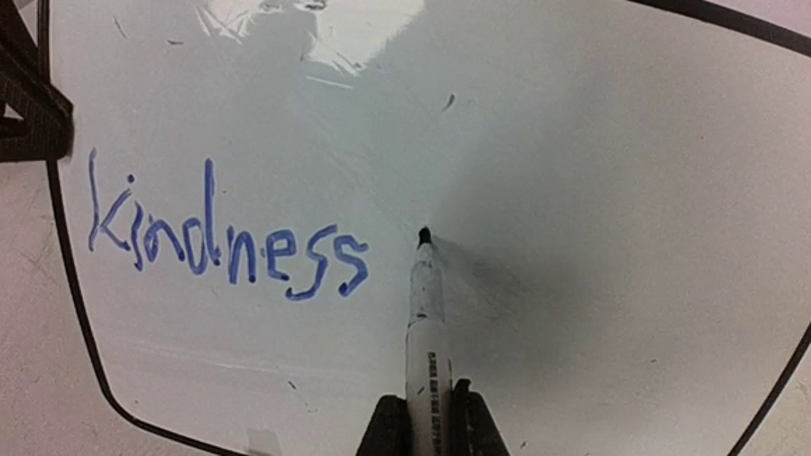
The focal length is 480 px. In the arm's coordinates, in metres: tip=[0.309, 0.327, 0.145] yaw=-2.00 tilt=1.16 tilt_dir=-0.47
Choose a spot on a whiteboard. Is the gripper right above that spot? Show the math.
Whiteboard: pixel (620, 158)
Going straight down, the gripper lands at: (437, 417)
Gap right in the image ≈ 0.047 m
Gap up in the image ≈ 0.060 m
Image right, in the arm's axes = (cos(yaw), sin(yaw)) = (cos(-2.00), sin(-2.00)) = (-0.416, -0.909)
Image up, in the arm's axes = (-sin(yaw), cos(yaw)) = (0.909, -0.416)
Move = gap right · image right + gap up · image up = 0.047 · (-0.416, -0.909) + 0.060 · (0.909, -0.416) = (0.035, -0.068) m
New position = tip + move = (0.309, 0.327) + (0.035, -0.068) = (0.344, 0.259) m
Distance to move = √(0.035² + (-0.068)²) = 0.076 m
Lined up (within 0.02 m)? 0.076 ≥ 0.02, so no
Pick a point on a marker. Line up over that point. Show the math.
Marker: pixel (425, 305)
Going straight down, the gripper lands at: (437, 417)
Gap right in the image ≈ -0.003 m
Gap up in the image ≈ 0.026 m
Image right, in the arm's axes = (cos(yaw), sin(yaw)) = (cos(-2.00), sin(-2.00)) = (-0.416, -0.909)
Image up, in the arm's axes = (-sin(yaw), cos(yaw)) = (0.909, -0.416)
Move = gap right · image right + gap up · image up = -0.003 · (-0.416, -0.909) + 0.026 · (0.909, -0.416) = (0.025, -0.008) m
New position = tip + move = (0.309, 0.327) + (0.025, -0.008) = (0.334, 0.319) m
Distance to move = √(0.025² + (-0.008)²) = 0.026 m
Lined up before the move (within 0.02 m)? 0.026 ≥ 0.02, so no
